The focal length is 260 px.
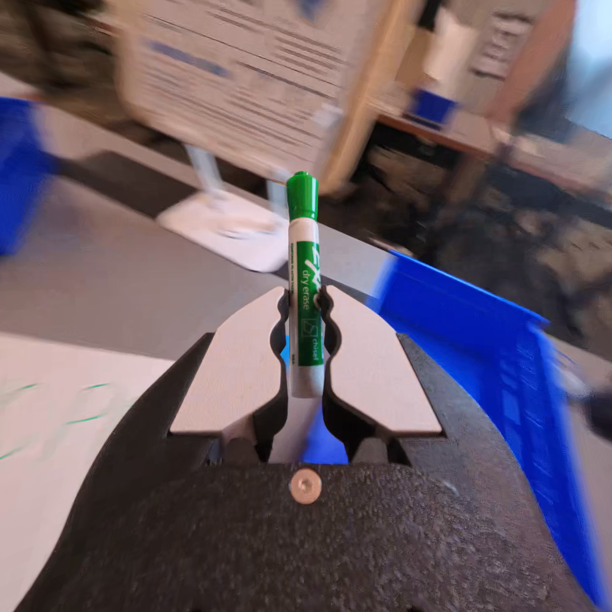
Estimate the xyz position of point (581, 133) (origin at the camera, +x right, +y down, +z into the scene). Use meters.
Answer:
(1.800, -1.131, 1.679)

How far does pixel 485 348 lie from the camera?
0.39 metres

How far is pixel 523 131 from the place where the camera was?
5.218ft

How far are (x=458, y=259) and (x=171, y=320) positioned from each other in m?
2.04

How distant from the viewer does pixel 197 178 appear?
1.870ft

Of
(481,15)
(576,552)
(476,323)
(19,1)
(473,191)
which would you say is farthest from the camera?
(19,1)

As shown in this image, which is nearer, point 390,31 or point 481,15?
point 390,31

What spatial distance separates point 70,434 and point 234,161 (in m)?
0.35

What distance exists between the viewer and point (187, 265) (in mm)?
408

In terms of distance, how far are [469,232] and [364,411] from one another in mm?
2541

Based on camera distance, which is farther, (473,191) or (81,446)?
(473,191)

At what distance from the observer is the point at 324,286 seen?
12.4 cm

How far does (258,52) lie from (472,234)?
234.2 cm

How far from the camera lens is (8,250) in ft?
1.15

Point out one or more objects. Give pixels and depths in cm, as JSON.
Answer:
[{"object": "green marker", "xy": [304, 285], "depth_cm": 13.0}]

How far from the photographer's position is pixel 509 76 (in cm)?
173.8

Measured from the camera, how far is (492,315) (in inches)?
14.03

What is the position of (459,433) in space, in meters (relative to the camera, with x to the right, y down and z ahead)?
(0.037, 0.031, 0.062)
